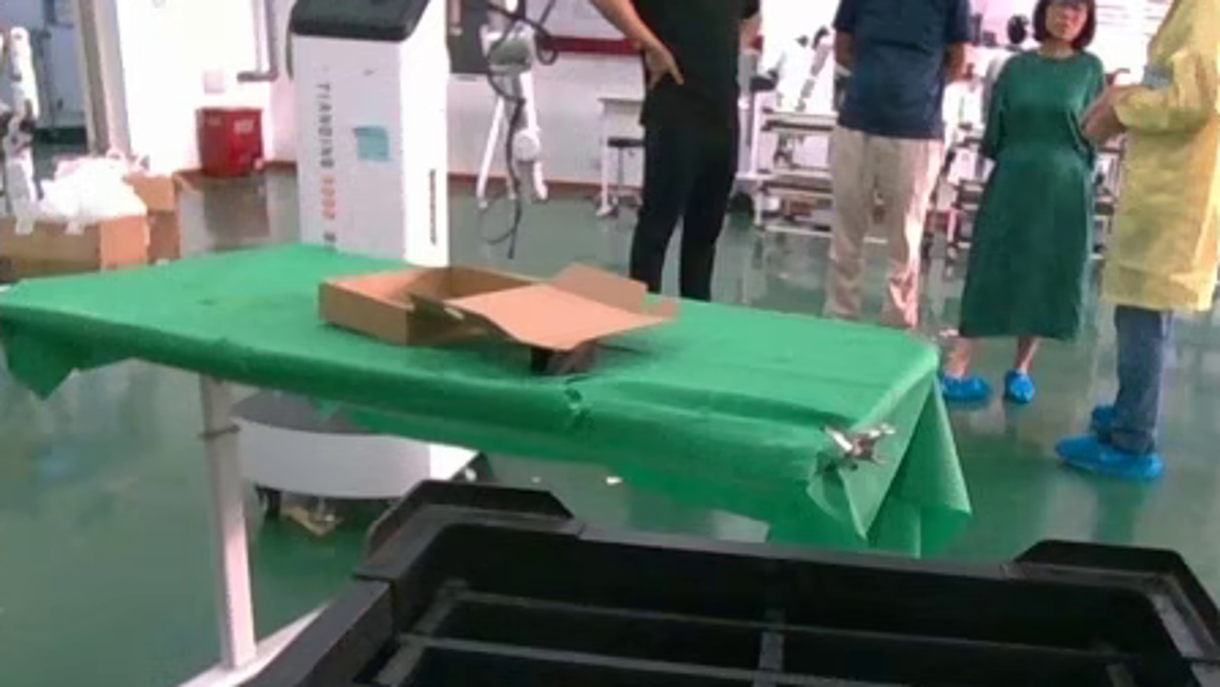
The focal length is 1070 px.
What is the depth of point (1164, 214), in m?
2.655
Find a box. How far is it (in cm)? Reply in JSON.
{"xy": [461, 303], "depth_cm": 124.8}
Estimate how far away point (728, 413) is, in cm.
114.2
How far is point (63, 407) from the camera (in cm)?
308.6
